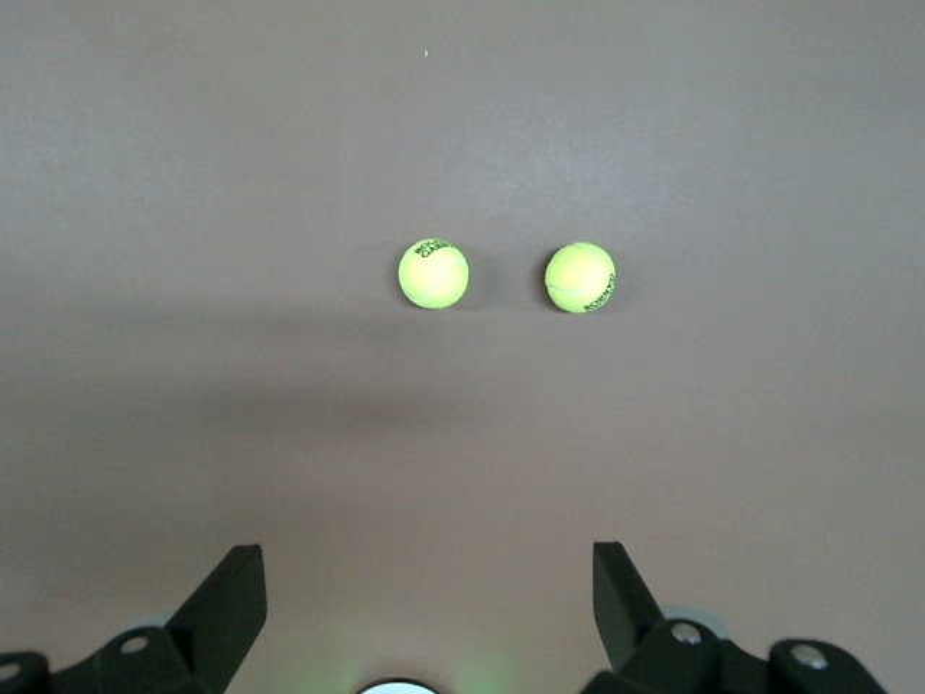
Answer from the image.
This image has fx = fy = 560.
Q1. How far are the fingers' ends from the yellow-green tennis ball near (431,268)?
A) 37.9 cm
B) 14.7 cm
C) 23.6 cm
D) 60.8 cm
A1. A

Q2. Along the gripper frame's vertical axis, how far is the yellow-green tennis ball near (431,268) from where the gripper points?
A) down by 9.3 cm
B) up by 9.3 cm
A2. B

